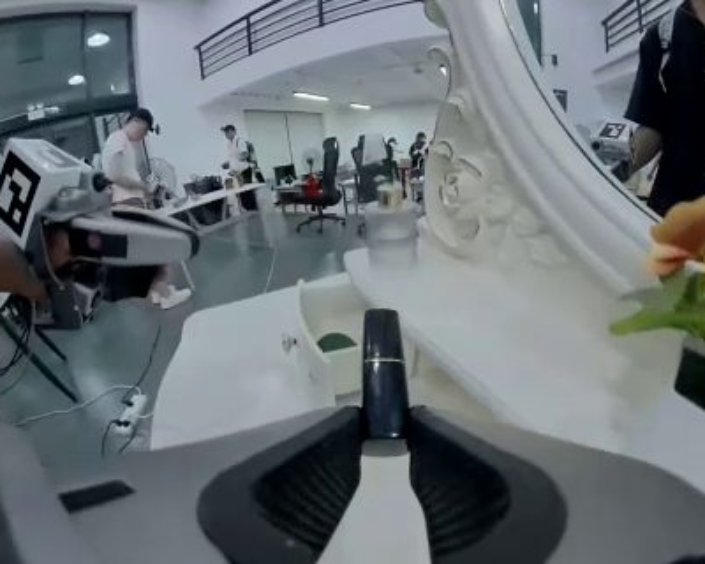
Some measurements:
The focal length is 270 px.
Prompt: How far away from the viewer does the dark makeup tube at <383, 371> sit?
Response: 12.5 cm

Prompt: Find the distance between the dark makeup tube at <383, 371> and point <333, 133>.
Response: 529.3 cm

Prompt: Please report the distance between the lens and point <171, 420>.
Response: 26.0 cm

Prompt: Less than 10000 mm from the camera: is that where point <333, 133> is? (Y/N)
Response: Y

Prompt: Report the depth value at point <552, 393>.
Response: 14.1 cm

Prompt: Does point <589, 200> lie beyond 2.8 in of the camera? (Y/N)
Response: Y

